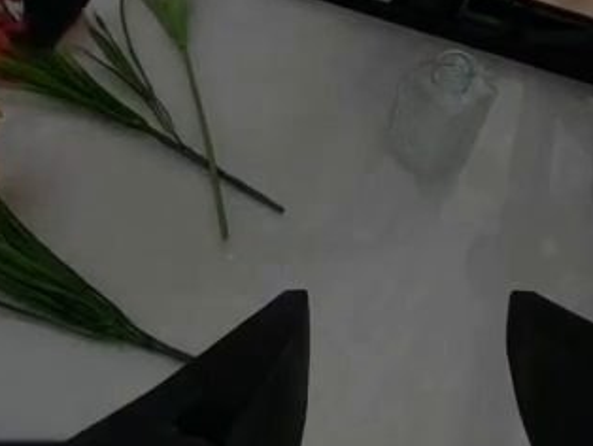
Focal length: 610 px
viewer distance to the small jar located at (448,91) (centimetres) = 42.7
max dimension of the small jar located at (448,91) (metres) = 0.098
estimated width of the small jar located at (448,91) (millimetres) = 65
